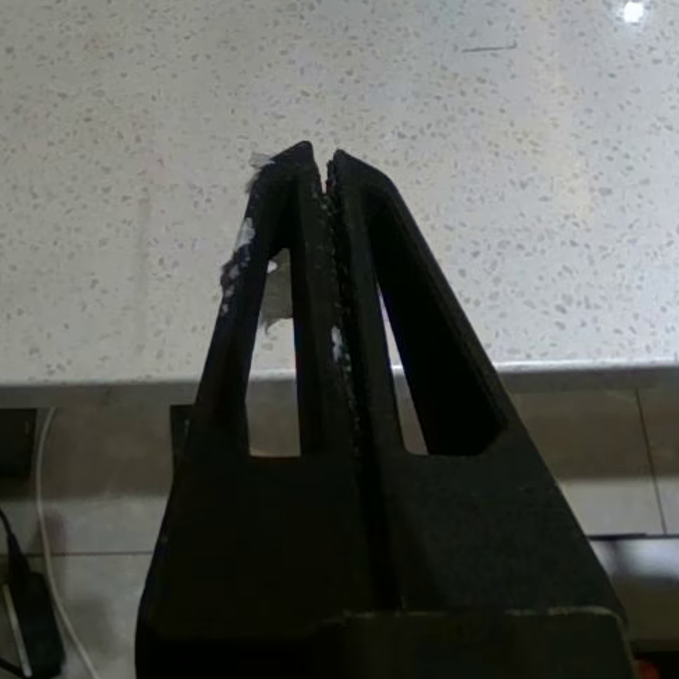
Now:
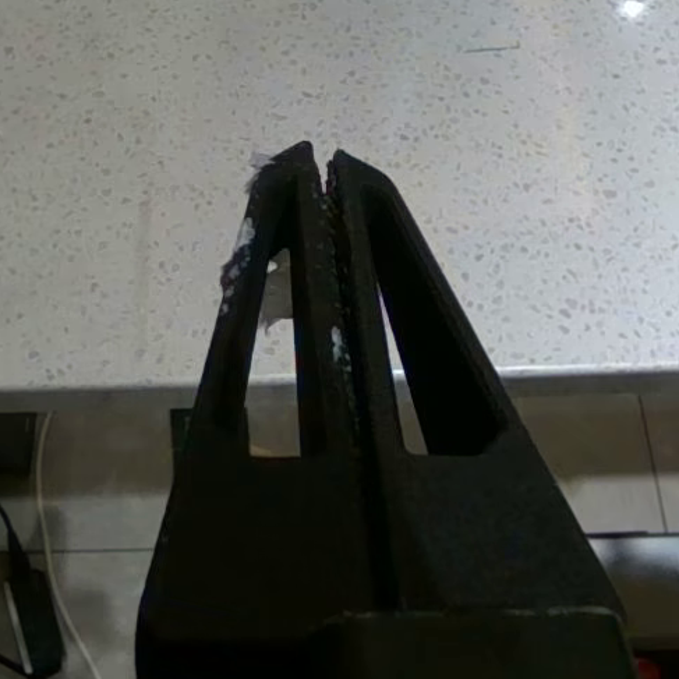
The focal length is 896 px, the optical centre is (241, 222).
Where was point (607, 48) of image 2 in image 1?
[602, 47]
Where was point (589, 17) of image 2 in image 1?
[584, 17]
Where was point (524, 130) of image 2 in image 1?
[521, 129]
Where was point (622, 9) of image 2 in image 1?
[618, 9]
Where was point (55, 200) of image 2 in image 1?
[55, 197]
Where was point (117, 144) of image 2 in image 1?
[117, 142]
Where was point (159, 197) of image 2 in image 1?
[159, 194]
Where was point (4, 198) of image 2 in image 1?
[5, 196]
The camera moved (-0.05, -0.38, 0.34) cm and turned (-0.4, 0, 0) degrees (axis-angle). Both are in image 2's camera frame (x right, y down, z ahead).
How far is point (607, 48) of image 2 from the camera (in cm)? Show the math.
In image 1: (602, 47)
Lens distortion: small
Without the rotation = (602, 47) rotated by (0.4, 0, 0) degrees = (603, 40)
Shift in y = 40 − 48 = -8 px, too small to triangulate
Depth by eye ≈ 41.2 cm
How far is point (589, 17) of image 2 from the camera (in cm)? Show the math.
In image 1: (584, 17)
Lens distortion: small
Without the rotation = (584, 17) rotated by (0.4, 0, 0) degrees = (585, 10)
Shift in y = 10 − 17 = -7 px, too small to triangulate
Depth by eye ≈ 41.9 cm
